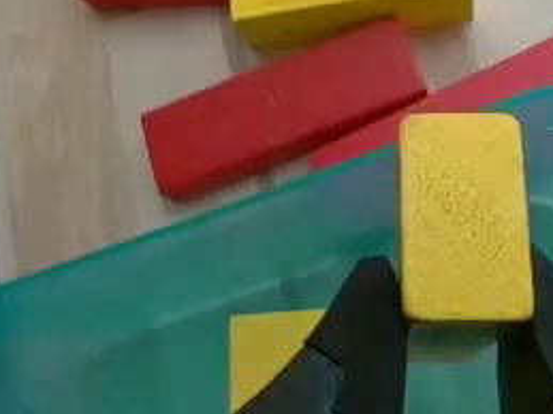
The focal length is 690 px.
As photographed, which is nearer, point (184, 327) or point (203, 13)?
point (184, 327)

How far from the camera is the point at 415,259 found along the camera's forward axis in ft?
0.273

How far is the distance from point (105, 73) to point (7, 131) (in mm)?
37

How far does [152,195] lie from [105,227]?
0.69 inches

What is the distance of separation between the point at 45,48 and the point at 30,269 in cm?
7.6

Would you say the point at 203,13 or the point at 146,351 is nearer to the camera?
the point at 146,351

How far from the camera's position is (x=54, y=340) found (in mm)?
192

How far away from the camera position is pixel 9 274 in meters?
0.225

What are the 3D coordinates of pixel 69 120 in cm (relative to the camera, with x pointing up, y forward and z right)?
(2.8, 23.3, -6.7)

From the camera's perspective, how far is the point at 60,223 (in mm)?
225

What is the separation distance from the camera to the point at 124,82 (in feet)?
0.758

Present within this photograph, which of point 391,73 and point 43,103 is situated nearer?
point 391,73

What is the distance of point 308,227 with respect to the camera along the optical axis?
0.606ft

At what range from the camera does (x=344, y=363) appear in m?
0.071

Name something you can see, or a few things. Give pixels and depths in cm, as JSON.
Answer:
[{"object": "grainy-faced yellow block", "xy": [464, 216], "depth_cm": 8.4}]

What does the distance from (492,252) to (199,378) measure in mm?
124

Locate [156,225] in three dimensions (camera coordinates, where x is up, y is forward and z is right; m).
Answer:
(-0.005, 0.216, -0.036)

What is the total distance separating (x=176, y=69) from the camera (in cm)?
22.7
